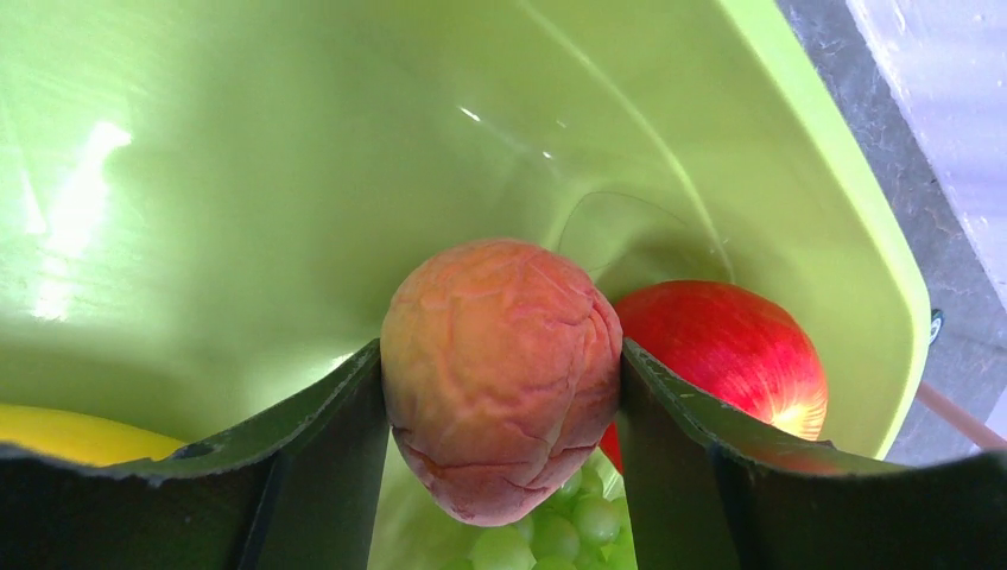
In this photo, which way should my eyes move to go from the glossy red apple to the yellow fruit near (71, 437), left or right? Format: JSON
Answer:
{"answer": "left"}
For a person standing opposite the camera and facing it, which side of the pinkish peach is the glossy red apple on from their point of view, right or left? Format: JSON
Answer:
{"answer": "left"}
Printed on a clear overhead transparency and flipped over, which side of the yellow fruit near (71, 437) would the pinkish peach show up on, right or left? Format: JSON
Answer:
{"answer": "left"}
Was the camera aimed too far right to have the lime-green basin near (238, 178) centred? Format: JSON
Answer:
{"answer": "yes"}
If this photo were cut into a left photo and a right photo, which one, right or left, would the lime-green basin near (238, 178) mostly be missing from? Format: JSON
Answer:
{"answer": "right"}
